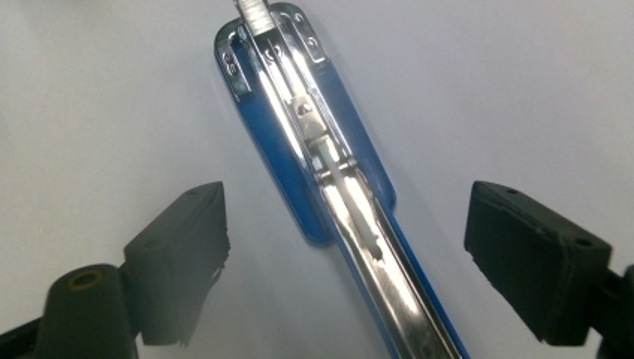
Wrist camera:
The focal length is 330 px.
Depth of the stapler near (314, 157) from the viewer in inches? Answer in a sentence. It's about 5.4 in away.
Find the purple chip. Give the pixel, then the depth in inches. The camera can't see the purple chip from here.
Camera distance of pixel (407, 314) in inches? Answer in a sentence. Its depth is about 4.5 in.
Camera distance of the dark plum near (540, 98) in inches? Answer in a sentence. I'd need a view that shows the dark plum, and this one doesn't.
